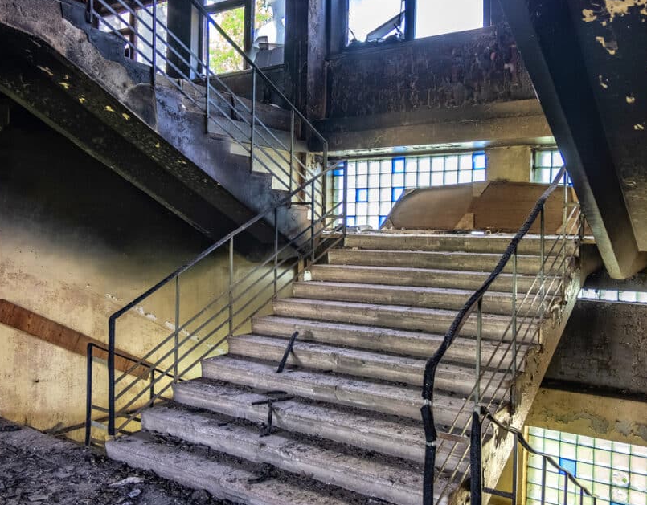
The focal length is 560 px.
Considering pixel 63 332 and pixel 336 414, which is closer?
pixel 336 414

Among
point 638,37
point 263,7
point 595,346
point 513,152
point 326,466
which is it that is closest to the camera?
point 638,37

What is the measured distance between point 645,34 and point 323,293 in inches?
158

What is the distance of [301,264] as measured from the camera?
27.3 feet

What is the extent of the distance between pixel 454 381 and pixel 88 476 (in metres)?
2.93

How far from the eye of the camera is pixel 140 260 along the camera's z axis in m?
7.95

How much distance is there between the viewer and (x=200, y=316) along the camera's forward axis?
29.0ft

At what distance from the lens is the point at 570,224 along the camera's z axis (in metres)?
6.34

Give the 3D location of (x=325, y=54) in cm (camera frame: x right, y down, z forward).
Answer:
(4, -330, 927)

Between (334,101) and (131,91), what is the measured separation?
4.56m

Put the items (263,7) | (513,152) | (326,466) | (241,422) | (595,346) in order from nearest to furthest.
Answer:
1. (326,466)
2. (241,422)
3. (595,346)
4. (513,152)
5. (263,7)

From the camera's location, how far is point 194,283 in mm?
8640

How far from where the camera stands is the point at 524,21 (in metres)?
2.68

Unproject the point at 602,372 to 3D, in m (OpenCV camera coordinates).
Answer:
(3.07, 1.33, 6.09)

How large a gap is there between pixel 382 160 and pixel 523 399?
5594 millimetres

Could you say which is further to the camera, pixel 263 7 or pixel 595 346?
pixel 263 7

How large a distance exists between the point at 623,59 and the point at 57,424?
7.21 metres

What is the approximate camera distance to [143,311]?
802cm

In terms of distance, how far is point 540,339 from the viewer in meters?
4.52

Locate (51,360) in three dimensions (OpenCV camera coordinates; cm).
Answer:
(-338, 134, 702)

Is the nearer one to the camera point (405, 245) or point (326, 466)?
point (326, 466)

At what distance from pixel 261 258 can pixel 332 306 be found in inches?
118

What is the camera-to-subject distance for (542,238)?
4.45m
